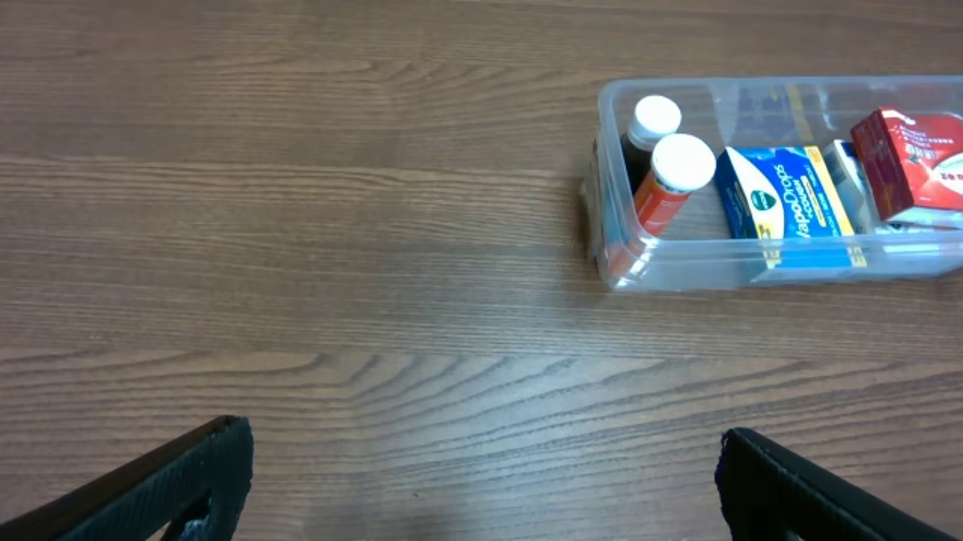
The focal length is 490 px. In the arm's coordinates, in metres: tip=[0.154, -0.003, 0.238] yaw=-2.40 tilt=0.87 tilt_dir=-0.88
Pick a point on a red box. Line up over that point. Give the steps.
Red box: pixel (908, 145)
Where the gripper would land: (454, 474)
Error right in the picture ≈ 0.321 m
Error up in the picture ≈ 0.224 m
Picture right, in the arm's axes = (cos(yaw), sin(yaw)) = (cos(-2.40), sin(-2.40)) = (-0.737, -0.675)
Picture up, in the arm's axes = (-sin(yaw), cos(yaw)) = (0.675, -0.737)
Move = error right × picture right + error up × picture up = 0.321 × (-0.737, -0.675) + 0.224 × (0.675, -0.737) = (-0.085, -0.382) m
Goal = tip + move = (0.154, -0.003) + (-0.085, -0.382) = (0.069, -0.385) m
Distance to move = √((-0.085)² + (-0.382)²) = 0.391 m
Lined up before moving (within 0.02 m)? 0.391 ≥ 0.02, so no
